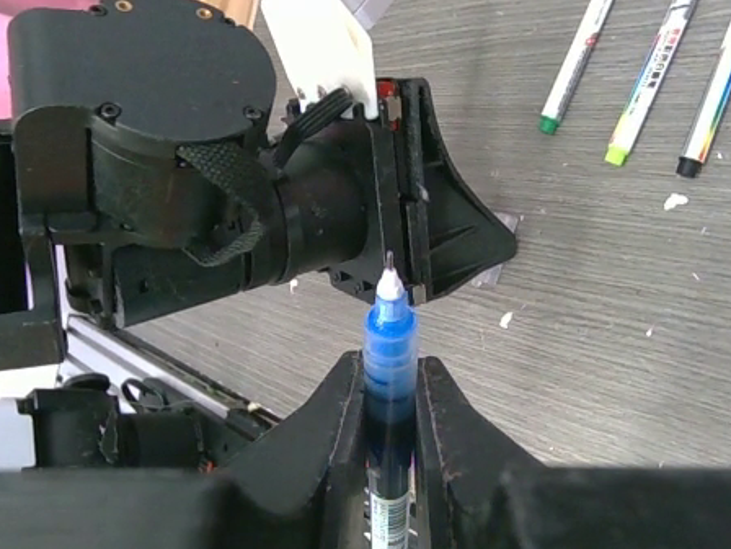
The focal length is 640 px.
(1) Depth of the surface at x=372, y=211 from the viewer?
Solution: That's 26.9 cm.
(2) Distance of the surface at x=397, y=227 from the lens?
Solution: Somewhere near 27.1 cm.
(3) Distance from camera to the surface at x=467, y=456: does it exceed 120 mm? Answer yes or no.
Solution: no
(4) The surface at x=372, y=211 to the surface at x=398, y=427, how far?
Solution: The distance is about 16.1 cm.
